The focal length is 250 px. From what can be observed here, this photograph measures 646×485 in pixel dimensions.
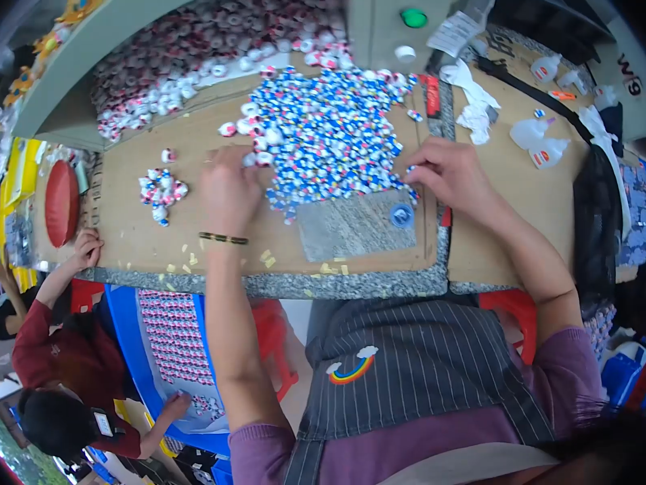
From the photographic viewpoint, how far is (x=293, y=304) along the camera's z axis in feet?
1.707

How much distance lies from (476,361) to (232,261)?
0.289 meters

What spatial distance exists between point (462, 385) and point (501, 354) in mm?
59

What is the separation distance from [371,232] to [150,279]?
411 mm

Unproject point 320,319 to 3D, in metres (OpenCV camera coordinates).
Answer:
(-0.004, 0.146, 0.461)

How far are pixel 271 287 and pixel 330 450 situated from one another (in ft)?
0.808

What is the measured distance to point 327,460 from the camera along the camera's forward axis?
0.160m

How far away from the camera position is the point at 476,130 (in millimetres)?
294

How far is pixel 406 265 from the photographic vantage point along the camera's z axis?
12.95 inches

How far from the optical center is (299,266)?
34.4 cm

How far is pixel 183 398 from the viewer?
2.277 feet

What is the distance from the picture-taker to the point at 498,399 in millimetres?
144

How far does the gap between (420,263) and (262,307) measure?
0.844m

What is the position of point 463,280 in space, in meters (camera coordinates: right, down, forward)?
(0.208, 0.055, 0.324)

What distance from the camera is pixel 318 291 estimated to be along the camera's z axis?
35.5 centimetres

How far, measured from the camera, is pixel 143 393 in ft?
1.967

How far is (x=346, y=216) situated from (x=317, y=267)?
0.268ft

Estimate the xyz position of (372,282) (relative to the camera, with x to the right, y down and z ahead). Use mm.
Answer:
(70, 57, 346)
